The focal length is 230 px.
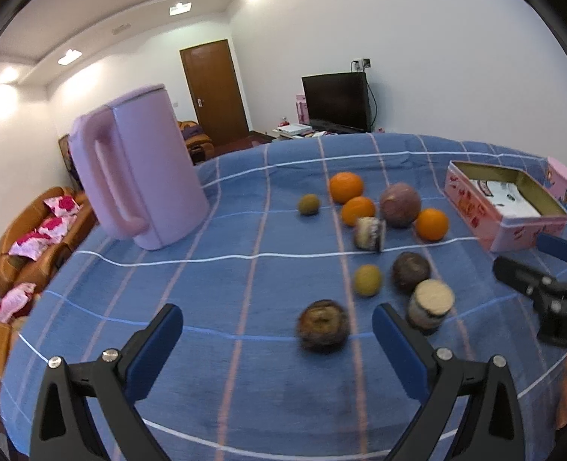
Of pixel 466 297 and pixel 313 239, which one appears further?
pixel 313 239

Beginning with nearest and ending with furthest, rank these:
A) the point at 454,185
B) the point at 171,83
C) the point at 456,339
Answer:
the point at 456,339 < the point at 454,185 < the point at 171,83

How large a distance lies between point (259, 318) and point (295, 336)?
0.113 feet

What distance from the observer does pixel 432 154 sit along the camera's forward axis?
309 millimetres

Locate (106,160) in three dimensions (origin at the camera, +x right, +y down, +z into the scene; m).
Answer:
(-0.212, -0.088, 0.207)

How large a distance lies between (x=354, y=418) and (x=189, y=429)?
109mm

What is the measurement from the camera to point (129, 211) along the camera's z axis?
0.249 m

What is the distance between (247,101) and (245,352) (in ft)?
14.492

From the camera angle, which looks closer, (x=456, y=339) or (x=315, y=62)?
(x=456, y=339)

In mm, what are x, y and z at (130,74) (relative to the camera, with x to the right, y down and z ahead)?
(-2579, -2720, 2585)

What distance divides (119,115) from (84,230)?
2.171 m

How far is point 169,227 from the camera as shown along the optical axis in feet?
0.938

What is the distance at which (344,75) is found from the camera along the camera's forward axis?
1.333 m

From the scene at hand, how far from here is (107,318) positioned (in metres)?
0.188

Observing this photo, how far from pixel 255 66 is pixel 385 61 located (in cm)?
246.0

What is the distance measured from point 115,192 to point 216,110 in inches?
165.80

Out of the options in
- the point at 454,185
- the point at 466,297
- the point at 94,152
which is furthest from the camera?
the point at 454,185

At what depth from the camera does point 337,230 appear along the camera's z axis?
257 mm

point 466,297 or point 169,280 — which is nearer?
point 466,297

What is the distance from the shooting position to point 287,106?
2581 millimetres

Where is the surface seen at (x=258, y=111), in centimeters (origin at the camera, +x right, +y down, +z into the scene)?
(-40.1, -201.6, 350.5)

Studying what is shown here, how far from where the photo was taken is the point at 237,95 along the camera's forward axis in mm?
3739

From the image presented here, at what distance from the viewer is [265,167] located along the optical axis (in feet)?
1.170
